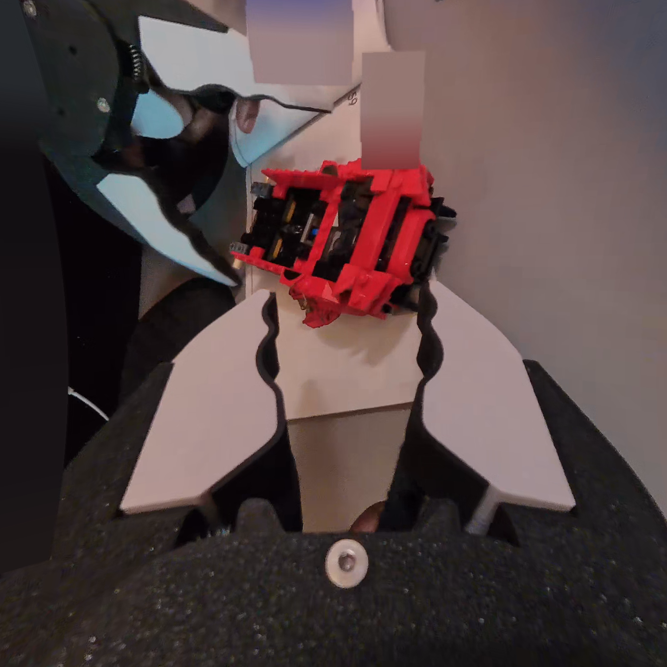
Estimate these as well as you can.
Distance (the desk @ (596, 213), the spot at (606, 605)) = 0.12 m
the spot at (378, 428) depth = 0.16 m
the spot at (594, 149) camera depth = 0.12 m
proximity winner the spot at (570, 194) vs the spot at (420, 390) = The spot at (420, 390)
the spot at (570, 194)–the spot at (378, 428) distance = 0.12 m
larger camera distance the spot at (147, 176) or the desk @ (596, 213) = The spot at (147, 176)
